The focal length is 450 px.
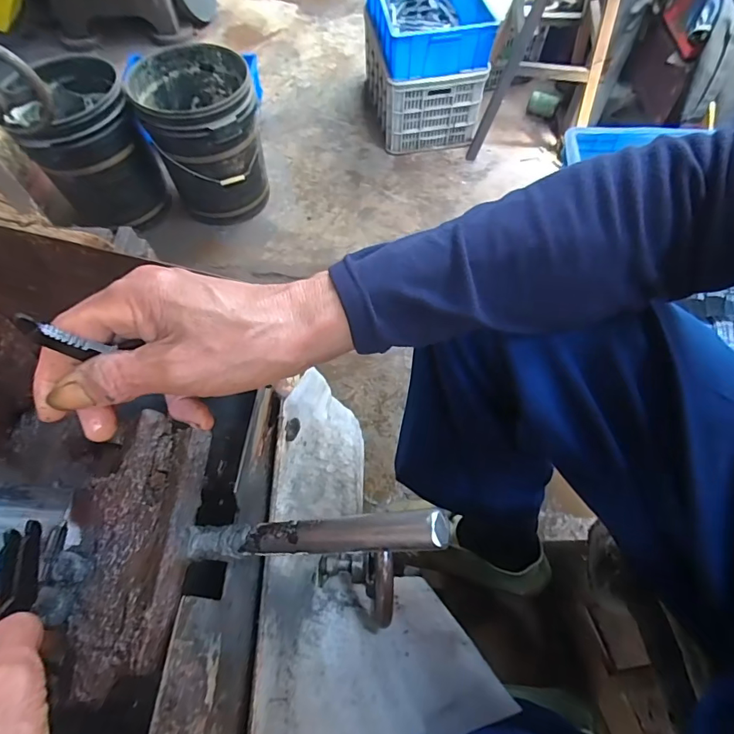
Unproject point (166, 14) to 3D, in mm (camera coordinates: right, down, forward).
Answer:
(-978, -1723, 2192)

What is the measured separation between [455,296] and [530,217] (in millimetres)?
59

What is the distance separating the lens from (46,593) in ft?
0.85

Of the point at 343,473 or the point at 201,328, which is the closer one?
the point at 201,328

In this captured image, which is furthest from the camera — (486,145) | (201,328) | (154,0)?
(154,0)

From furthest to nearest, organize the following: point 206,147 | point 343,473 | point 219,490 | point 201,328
point 206,147 → point 343,473 → point 219,490 → point 201,328

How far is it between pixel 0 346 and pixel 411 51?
5.093 ft

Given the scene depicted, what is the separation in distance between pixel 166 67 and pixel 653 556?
181.1 cm

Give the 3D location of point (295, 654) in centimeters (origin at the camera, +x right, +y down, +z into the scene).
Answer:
(-6.3, 25.4, 39.6)

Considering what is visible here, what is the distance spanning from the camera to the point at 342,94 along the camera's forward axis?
2068 millimetres

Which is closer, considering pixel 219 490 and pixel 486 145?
pixel 219 490

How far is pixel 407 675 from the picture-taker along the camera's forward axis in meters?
0.46

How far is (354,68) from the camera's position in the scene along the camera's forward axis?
218.9 centimetres

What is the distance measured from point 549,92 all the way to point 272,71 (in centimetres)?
124.8

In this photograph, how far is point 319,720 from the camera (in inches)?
15.01

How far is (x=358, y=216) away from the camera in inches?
64.36

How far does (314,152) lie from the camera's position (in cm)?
185.8

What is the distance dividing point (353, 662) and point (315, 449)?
0.675 feet

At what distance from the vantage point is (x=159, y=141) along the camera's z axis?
1343 mm

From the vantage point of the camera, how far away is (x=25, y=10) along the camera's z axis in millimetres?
1971

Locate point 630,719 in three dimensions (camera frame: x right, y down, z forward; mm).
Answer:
(321, 430, 547)

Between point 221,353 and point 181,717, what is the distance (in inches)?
8.23

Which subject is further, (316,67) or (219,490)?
(316,67)
